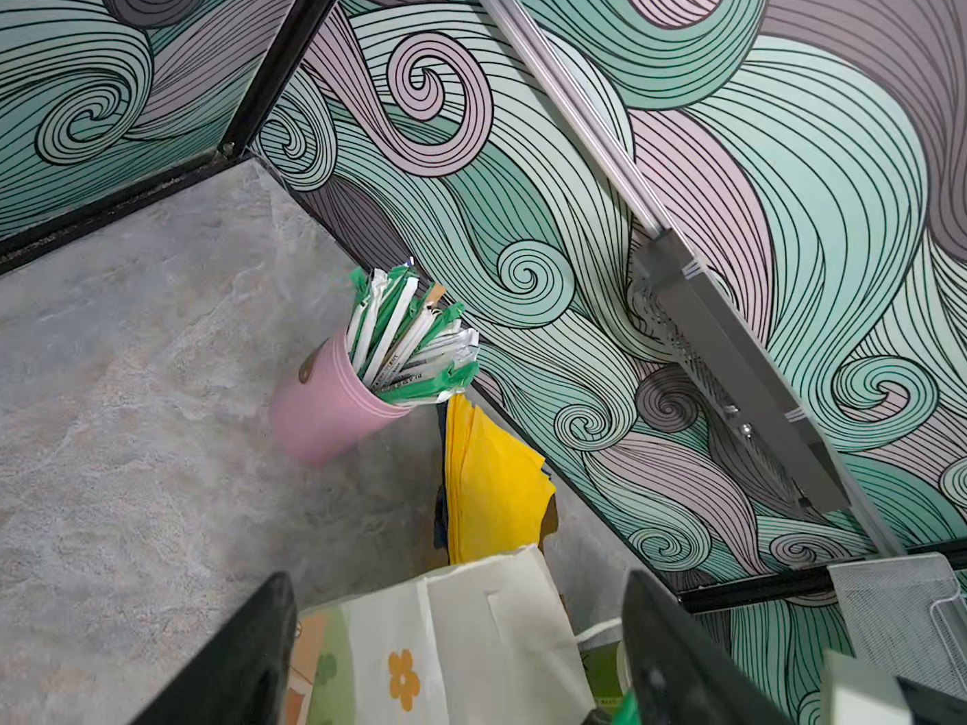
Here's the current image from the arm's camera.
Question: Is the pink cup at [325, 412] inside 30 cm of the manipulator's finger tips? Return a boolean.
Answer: False

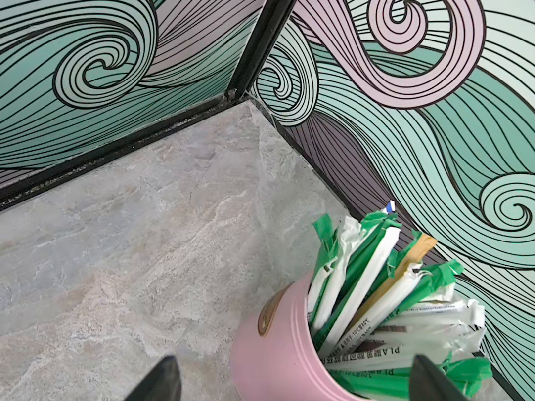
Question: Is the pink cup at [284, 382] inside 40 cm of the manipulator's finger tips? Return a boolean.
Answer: True

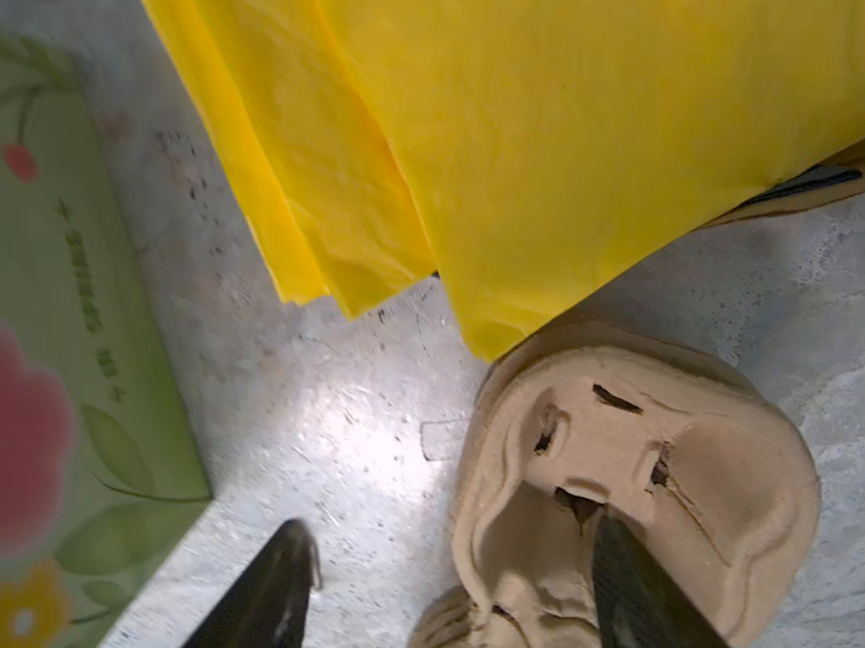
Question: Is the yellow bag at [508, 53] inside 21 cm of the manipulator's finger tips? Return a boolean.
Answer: True

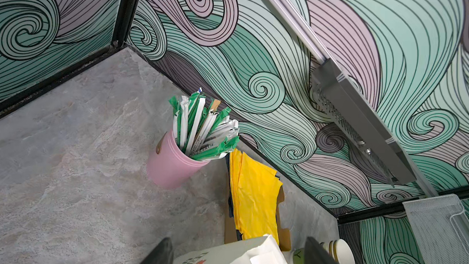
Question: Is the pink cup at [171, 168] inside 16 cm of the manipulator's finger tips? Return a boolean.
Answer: False

